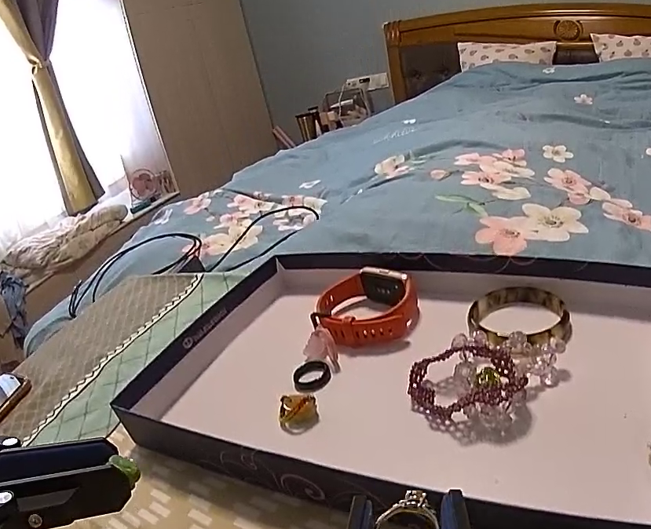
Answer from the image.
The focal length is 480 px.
The camera depth at the shallow dark-blue box seen at (557,524) is 0.13 meters.
The camera depth at point (602,425) is 0.18 meters.
The camera depth at point (101,169) is 2.55 meters.
The camera depth at point (602,210) is 0.57 meters.
